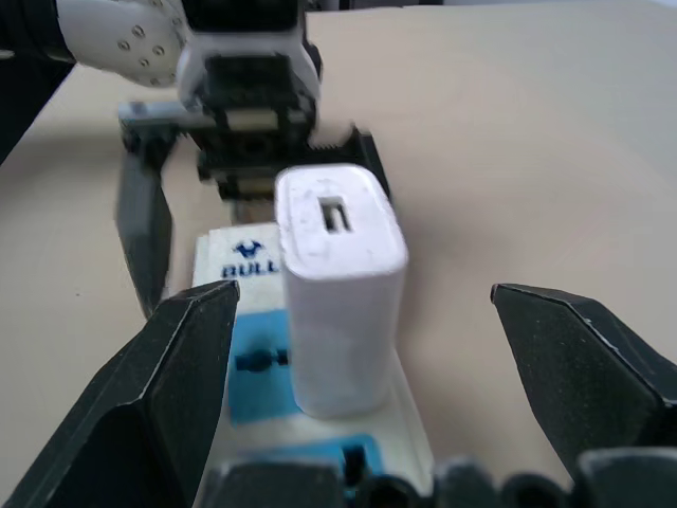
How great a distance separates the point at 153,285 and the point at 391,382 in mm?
84

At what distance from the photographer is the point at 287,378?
0.12 meters

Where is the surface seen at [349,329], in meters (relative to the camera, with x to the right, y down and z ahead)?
(0.004, 0.017, 0.095)

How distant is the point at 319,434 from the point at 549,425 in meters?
0.06

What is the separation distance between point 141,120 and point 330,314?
0.392 feet

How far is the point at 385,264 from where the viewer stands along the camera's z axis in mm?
88

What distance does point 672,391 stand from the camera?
0.191ft

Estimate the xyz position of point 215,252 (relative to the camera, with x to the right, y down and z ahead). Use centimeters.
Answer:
(-4.4, 0.0, 15.5)

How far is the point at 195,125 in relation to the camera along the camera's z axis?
0.16 m

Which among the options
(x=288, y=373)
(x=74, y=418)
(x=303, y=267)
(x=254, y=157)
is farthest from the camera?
(x=254, y=157)

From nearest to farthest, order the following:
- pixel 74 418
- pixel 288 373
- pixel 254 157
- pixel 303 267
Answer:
pixel 74 418 → pixel 303 267 → pixel 288 373 → pixel 254 157

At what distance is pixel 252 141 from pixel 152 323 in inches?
4.62

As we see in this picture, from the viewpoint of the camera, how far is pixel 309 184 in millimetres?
109

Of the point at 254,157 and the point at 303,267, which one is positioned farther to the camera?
the point at 254,157

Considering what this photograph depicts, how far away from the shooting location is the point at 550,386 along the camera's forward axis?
0.08 meters

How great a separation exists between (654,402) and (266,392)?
0.293ft

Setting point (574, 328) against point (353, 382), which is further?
point (353, 382)

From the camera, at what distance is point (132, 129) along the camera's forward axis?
160mm

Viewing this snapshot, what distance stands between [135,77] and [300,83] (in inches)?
5.23

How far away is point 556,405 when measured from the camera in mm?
79

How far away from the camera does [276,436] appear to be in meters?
0.11

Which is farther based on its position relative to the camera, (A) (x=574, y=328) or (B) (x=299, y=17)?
(B) (x=299, y=17)

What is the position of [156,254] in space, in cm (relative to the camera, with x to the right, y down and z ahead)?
(-6.1, 0.0, 14.2)
